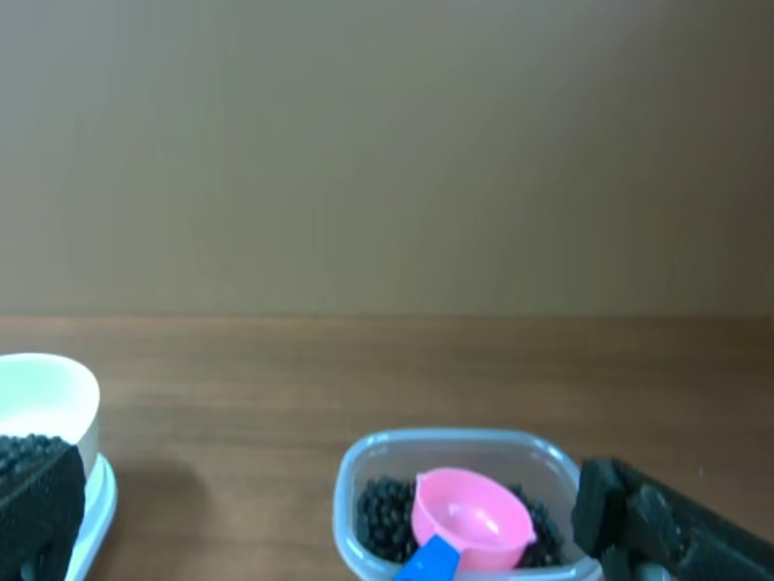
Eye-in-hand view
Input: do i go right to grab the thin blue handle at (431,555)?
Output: Yes
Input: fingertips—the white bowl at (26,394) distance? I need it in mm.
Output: I'd put it at 415 millimetres.
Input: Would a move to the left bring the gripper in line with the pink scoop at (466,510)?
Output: No
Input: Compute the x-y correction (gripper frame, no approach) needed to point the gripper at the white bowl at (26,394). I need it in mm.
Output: It's 254 millimetres left and 181 millimetres down.
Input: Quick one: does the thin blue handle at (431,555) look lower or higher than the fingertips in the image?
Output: The thin blue handle at (431,555) is lower in the image.
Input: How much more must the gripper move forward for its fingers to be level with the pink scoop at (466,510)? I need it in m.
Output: The pink scoop at (466,510) is 0.188 metres ahead.
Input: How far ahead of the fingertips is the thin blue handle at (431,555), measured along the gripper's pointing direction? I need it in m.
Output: Roughly 0.123 metres.
